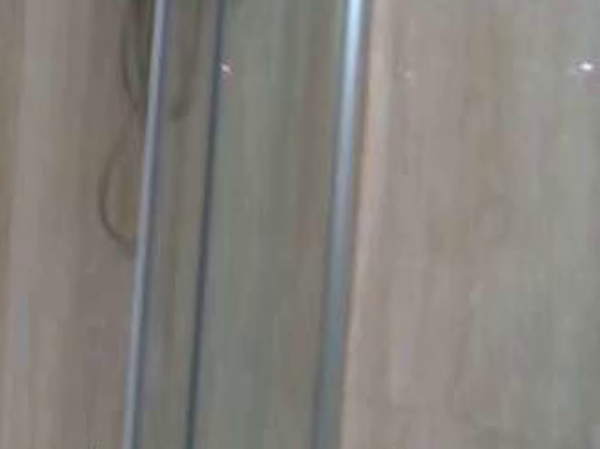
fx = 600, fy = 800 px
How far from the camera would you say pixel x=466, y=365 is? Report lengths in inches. The camera is 36.7 in from pixel x=466, y=365.
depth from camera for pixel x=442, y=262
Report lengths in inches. Around 37.7 in.
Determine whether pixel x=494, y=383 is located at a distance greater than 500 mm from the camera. yes
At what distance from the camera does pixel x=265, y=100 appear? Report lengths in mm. Its depth is about 1111 mm.
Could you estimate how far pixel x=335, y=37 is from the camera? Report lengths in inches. Somewhere near 40.9 in.
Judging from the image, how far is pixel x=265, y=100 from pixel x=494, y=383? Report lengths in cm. That's roughly 52.5 cm.
